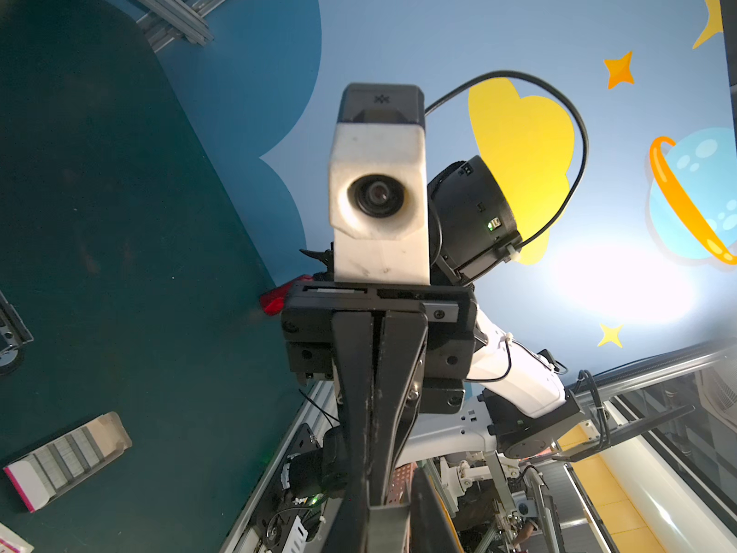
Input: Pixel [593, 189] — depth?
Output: 24.0 in
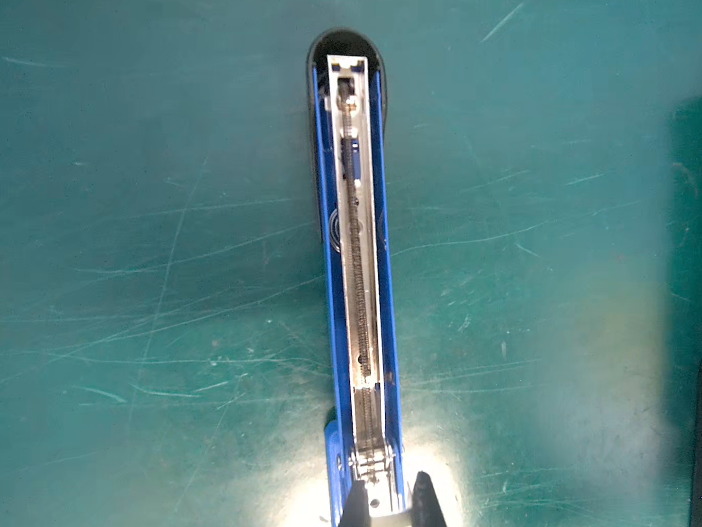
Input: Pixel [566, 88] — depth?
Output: 6.3 in
